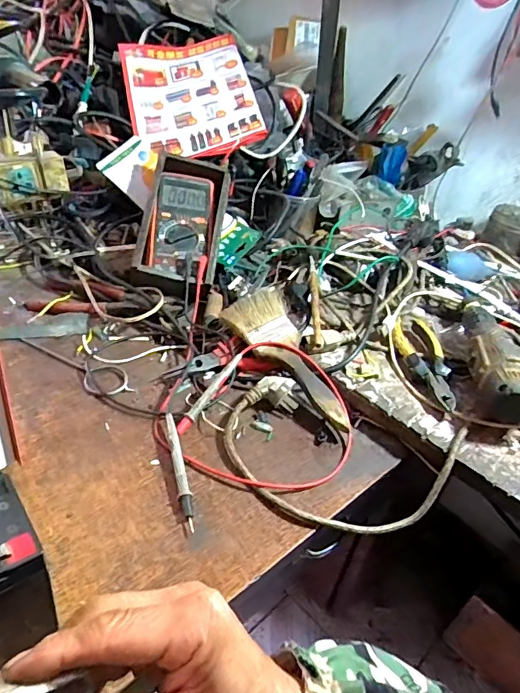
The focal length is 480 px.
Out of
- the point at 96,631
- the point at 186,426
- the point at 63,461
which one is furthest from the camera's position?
the point at 186,426

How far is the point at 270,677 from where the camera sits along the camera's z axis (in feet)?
0.780

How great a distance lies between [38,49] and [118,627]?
91.8 centimetres

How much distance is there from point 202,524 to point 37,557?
16.1 centimetres

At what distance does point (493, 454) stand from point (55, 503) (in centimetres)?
41.0

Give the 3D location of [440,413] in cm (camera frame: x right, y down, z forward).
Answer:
(19.3, 7.2, 50.9)

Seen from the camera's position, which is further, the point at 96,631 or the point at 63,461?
the point at 63,461

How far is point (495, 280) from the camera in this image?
0.865m

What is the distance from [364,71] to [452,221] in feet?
1.237

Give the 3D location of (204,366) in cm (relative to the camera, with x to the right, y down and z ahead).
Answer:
(-6.2, 2.3, 53.6)

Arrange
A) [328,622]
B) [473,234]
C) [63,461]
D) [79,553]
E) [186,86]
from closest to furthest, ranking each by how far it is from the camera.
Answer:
[79,553] → [63,461] → [186,86] → [473,234] → [328,622]

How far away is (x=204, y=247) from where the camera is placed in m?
0.666

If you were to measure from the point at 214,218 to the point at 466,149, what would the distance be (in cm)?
59.4

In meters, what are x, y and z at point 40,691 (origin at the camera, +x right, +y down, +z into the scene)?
(-0.095, 0.149, 0.206)

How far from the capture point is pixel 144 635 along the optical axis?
215 millimetres

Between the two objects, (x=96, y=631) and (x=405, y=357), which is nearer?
(x=96, y=631)

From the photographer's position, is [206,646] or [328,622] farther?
[328,622]

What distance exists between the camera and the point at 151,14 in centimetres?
94.9

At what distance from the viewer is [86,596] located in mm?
340

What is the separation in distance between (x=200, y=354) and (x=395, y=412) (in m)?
0.225

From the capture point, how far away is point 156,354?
0.568 meters

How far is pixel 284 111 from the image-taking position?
3.085 feet

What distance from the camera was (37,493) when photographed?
398 mm
